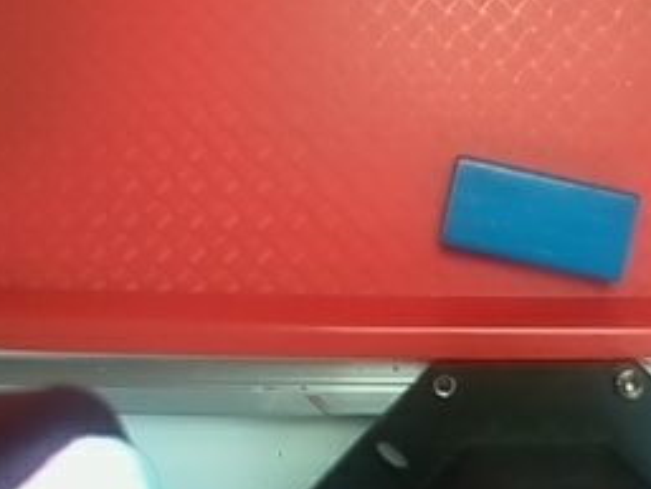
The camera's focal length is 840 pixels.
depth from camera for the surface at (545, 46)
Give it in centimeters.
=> It's about 27.5 cm away.
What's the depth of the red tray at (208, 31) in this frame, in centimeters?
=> It's about 29.1 cm away.
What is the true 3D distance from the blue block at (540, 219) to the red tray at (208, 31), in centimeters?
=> Somewhere around 13.0 cm.
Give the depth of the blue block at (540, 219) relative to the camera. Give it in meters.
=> Its depth is about 0.271 m.
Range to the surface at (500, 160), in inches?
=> Around 11.0 in.
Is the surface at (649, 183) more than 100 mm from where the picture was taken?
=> yes
